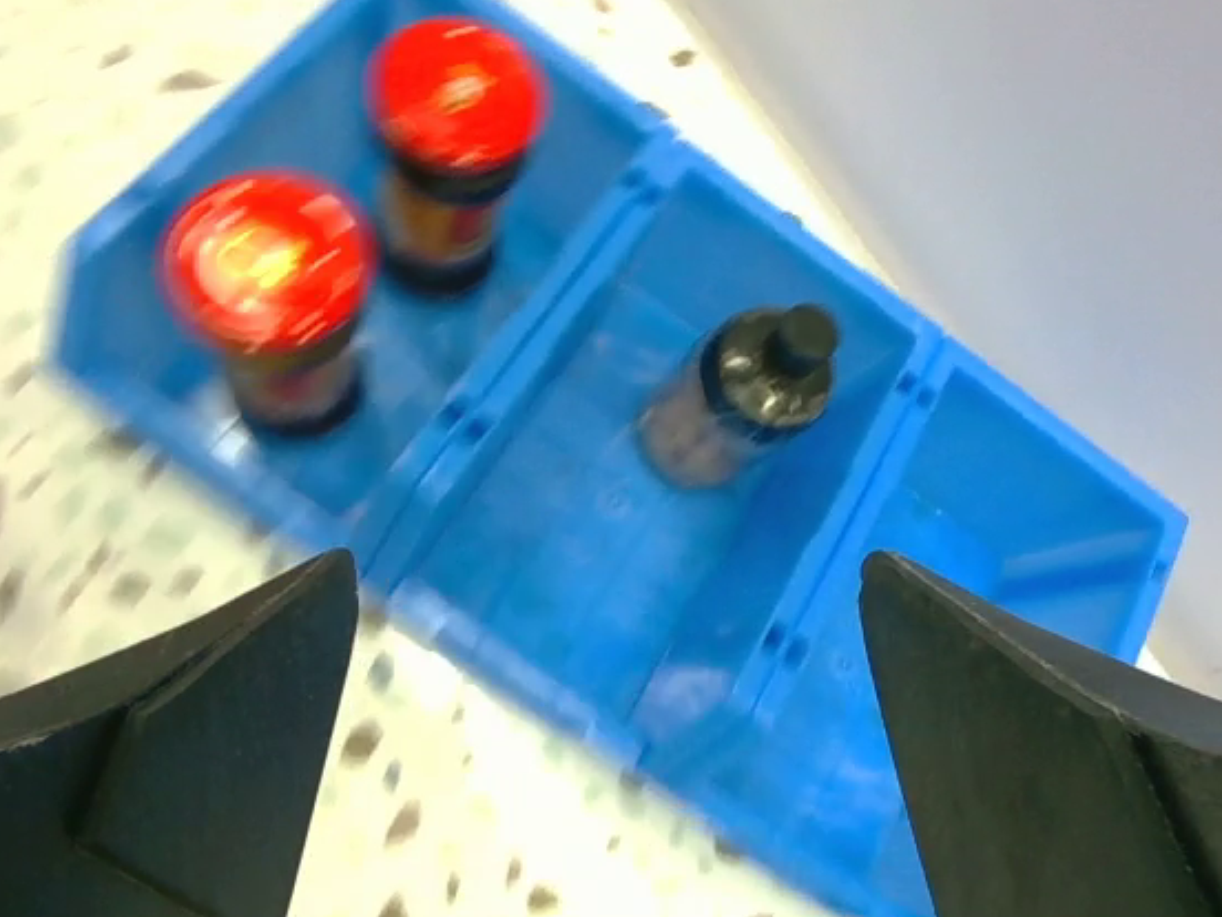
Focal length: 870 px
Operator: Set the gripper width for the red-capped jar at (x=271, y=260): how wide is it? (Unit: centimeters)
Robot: 6.4cm
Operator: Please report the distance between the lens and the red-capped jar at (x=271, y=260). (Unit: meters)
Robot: 0.297m
